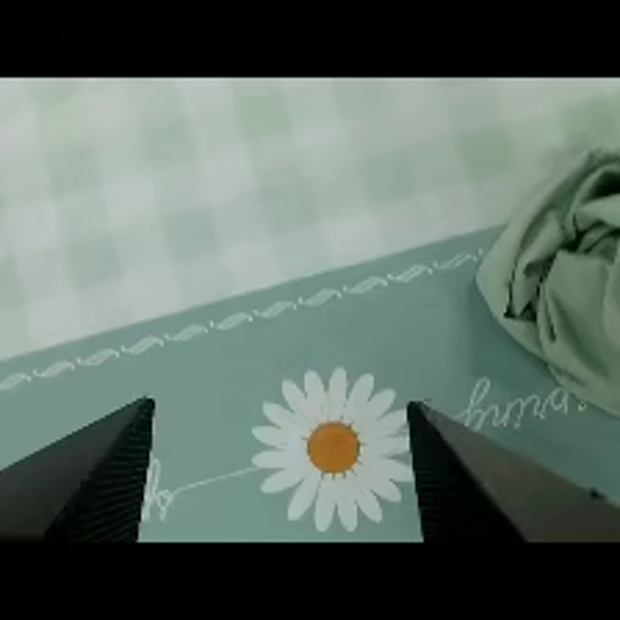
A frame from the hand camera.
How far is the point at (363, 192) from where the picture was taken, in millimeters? It's roughly 505 millimeters from the lens.
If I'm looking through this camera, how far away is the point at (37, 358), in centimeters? 50.1 centimeters, roughly.
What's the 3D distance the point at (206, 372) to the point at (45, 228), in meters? Roughly 0.169 meters.
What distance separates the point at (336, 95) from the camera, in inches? Close to 20.4 inches.
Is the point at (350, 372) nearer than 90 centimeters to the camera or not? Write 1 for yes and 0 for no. 1
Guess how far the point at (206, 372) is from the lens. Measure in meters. Around 0.492 meters.
